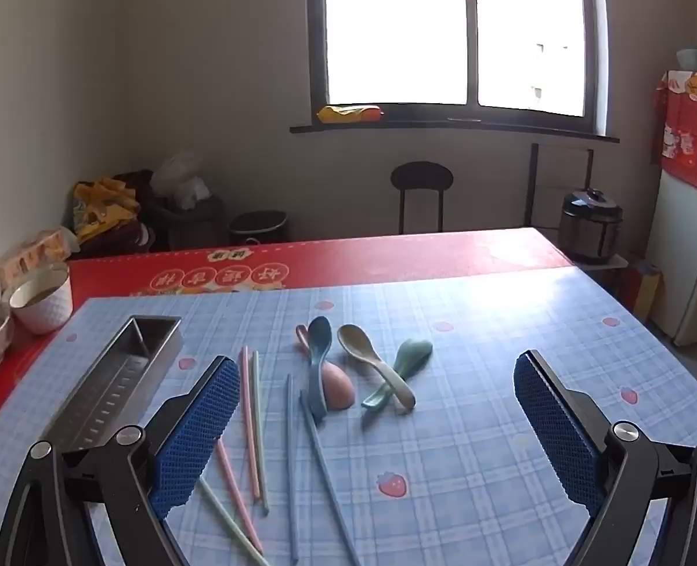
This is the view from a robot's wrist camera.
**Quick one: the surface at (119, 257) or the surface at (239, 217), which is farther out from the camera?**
the surface at (239, 217)

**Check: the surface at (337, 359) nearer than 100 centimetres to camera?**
yes

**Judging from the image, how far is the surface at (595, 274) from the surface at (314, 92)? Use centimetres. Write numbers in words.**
one hundred thirty-nine centimetres

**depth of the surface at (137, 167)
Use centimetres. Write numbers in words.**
one hundred thirty-two centimetres

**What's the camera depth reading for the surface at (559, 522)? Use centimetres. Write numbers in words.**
twenty-one centimetres

